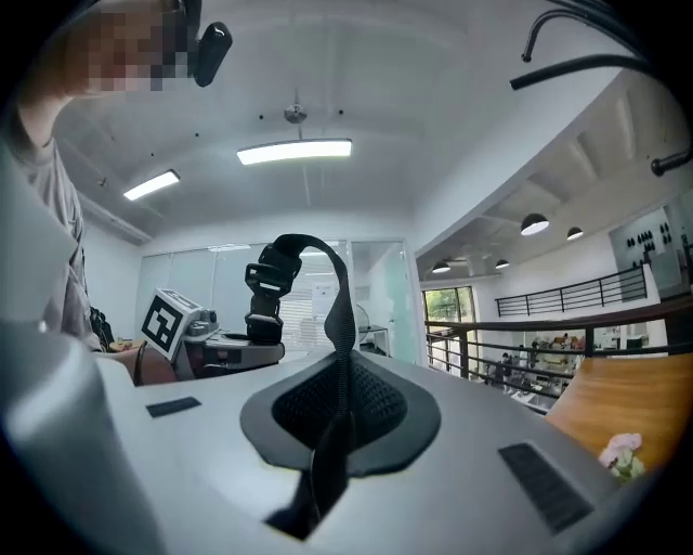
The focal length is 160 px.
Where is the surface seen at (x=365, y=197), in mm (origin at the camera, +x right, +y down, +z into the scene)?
(308, -1313, 2650)

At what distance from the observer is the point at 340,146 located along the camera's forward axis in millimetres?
1347

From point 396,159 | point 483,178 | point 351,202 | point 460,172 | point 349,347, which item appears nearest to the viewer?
point 349,347

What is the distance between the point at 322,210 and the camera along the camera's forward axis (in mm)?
2510

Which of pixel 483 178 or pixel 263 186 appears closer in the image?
pixel 483 178

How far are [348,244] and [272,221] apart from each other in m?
1.24

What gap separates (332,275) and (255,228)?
56.75 inches

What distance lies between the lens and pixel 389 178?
2.42 metres

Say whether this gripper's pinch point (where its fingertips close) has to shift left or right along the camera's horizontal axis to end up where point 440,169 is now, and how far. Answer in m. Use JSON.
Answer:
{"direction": "right", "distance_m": 1.159}

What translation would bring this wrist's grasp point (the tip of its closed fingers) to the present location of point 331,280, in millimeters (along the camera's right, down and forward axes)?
(-211, 27, 2181)

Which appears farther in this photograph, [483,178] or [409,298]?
[409,298]

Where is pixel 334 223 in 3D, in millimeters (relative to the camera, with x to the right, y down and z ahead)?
(-209, -792, 2494)

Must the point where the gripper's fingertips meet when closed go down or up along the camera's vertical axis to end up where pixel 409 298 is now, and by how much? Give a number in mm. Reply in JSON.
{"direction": "down", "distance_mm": 312}

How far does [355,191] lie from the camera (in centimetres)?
261.9

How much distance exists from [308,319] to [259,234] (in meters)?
1.48

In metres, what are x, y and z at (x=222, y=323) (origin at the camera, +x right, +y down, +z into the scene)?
(-1.865, 0.733, 2.054)

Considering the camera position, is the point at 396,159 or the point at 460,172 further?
the point at 396,159

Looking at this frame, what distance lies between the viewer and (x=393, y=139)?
1.83m

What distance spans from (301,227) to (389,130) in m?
1.85

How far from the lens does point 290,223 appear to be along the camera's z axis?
2397 mm

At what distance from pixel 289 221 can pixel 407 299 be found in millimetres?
2190

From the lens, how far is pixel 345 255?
2411 mm

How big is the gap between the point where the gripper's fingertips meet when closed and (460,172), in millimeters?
2087

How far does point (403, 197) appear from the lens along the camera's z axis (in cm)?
269.9

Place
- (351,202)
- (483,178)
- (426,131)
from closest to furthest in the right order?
(483,178) < (426,131) < (351,202)

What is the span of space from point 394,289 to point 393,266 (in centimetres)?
39.5

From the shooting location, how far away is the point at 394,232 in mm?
2561
